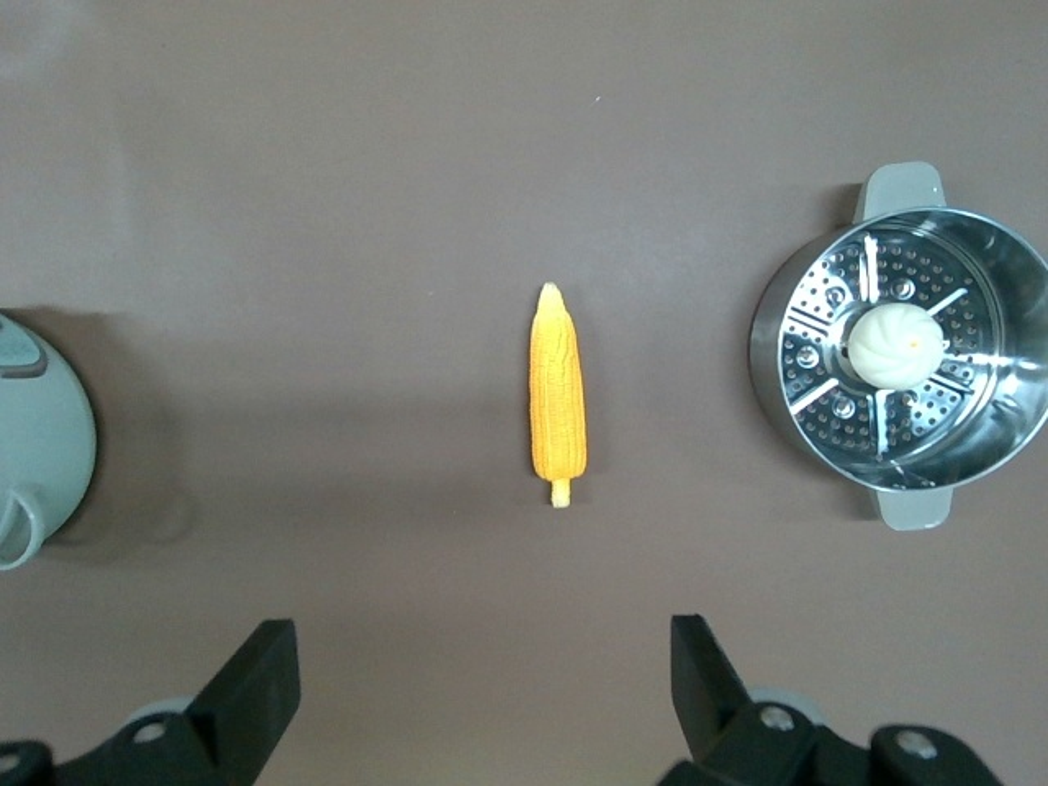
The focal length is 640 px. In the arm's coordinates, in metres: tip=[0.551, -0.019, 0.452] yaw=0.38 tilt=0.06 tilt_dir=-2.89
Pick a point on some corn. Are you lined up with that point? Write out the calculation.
Corn: pixel (559, 410)
Spot straight below the gripper: (537, 411)
Error right in the image ≈ 0.019 m
Error up in the image ≈ 0.002 m
Image right, in the arm's axes = (cos(yaw), sin(yaw)) = (cos(0.38), sin(0.38)) = (0.929, 0.371)
Image up, in the arm's axes = (-sin(yaw), cos(yaw)) = (-0.371, 0.929)
Move = error right × image right + error up × image up = 0.019 × (0.929, 0.371) + 0.002 × (-0.371, 0.929) = (0.017, 0.009) m
Goal = tip + move = (0.551, -0.019) + (0.017, 0.009) = (0.568, -0.010) m
Length of the move = √(0.017² + 0.009²) = 0.019 m
Lined up (within 0.02 m)? 0.019 < 0.02, so yes
